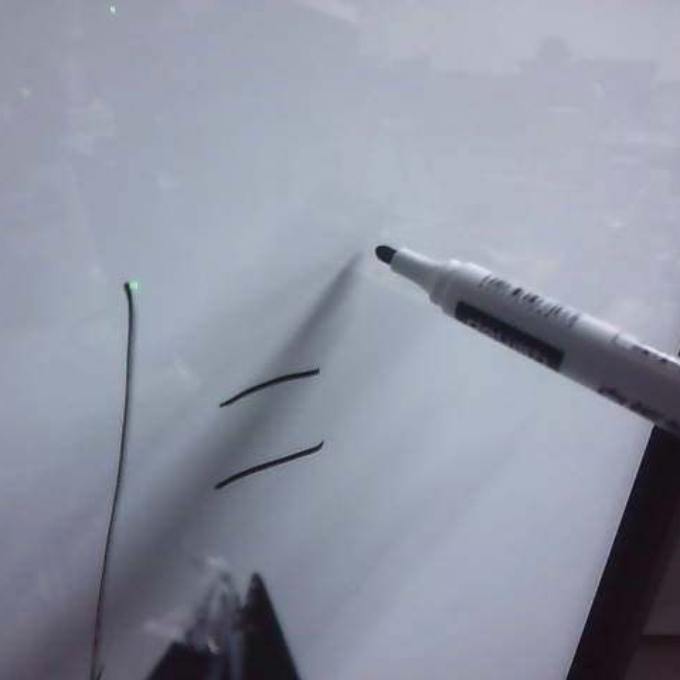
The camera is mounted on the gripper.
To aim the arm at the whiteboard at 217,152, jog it 1 centimeter to the left and 4 centimeters up.
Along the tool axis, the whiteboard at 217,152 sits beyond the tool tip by 9 centimeters.
